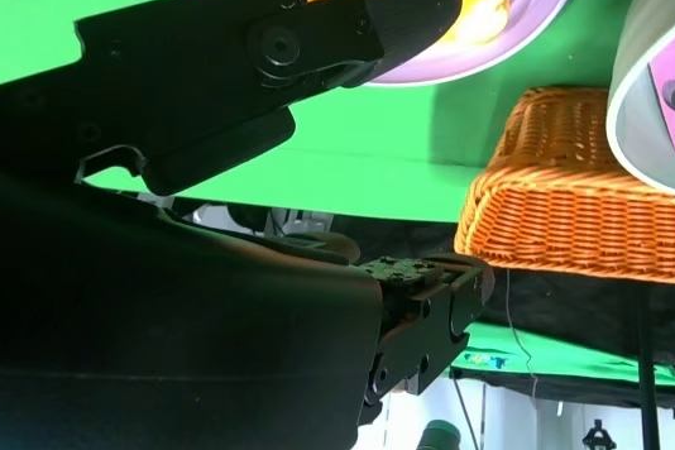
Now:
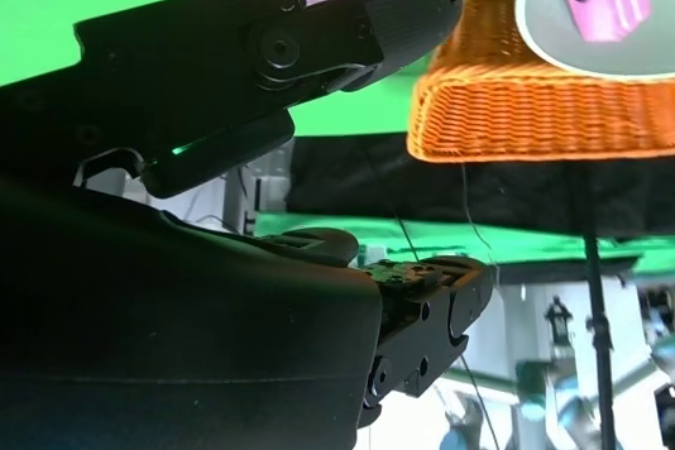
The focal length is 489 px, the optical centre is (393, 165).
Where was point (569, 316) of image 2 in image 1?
[612, 446]
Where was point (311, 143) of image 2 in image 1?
[351, 221]
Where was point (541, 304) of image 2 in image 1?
[580, 424]
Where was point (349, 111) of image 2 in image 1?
[394, 195]
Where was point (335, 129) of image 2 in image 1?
[377, 211]
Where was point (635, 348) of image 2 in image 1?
out of view
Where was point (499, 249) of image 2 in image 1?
[540, 359]
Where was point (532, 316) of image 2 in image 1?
[569, 438]
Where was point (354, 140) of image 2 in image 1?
[396, 220]
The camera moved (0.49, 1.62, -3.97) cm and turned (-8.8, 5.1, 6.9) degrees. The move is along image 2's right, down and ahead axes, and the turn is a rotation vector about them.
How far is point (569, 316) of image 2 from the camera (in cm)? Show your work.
Same point in image 1: (612, 446)
Lens distortion: small
Without the rotation = (612, 446) rotated by (8.8, -5.1, -6.9) degrees = (574, 324)
Shift in y = 324 − 316 = 8 px, too small to triangulate
Estimated depth ≈ 152.0 cm
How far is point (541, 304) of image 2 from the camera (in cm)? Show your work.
Same point in image 1: (580, 424)
Lens distortion: small
Without the rotation = (580, 424) rotated by (8.8, -5.1, -6.9) degrees = (545, 309)
Shift in y = 309 − 304 = 5 px, too small to triangulate
Estimated depth ≈ 155.4 cm
